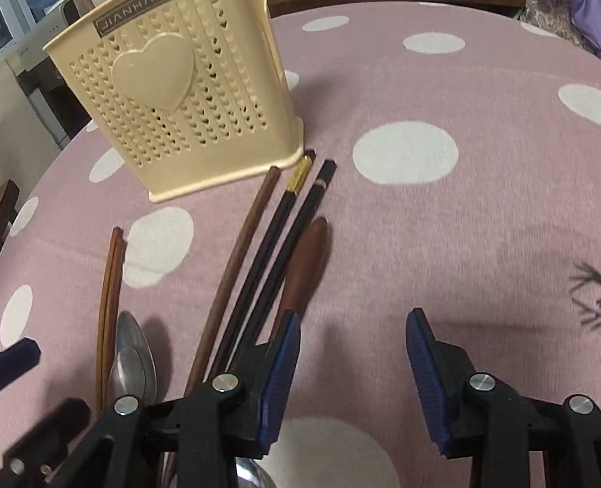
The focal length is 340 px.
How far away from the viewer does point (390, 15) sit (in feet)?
1.294

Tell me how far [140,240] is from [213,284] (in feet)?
0.290

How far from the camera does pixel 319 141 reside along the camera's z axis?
0.804ft

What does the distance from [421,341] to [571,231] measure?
5.00 inches

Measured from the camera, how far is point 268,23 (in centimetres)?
18.3

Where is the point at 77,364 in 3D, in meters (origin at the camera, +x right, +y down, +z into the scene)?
(-0.158, 0.083, 0.189)

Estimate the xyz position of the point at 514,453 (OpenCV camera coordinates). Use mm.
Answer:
(39, 41, 46)

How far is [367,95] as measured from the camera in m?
0.269

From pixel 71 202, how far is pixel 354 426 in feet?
1.197

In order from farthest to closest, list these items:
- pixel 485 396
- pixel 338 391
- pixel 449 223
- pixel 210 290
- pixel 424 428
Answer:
pixel 210 290 > pixel 449 223 > pixel 338 391 > pixel 424 428 > pixel 485 396

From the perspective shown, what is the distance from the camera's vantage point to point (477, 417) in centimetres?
6.1

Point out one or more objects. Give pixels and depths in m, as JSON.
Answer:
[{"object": "table", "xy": [463, 217], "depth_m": 0.170}, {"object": "dark chopsticks", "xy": [262, 254], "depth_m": 0.191}]

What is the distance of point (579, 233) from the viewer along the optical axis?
0.140 metres

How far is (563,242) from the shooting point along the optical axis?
14.1cm

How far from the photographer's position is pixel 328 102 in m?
0.277

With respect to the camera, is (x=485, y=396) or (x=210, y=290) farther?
(x=210, y=290)

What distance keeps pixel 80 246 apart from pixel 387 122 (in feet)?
0.930

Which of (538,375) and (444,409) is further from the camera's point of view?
(538,375)
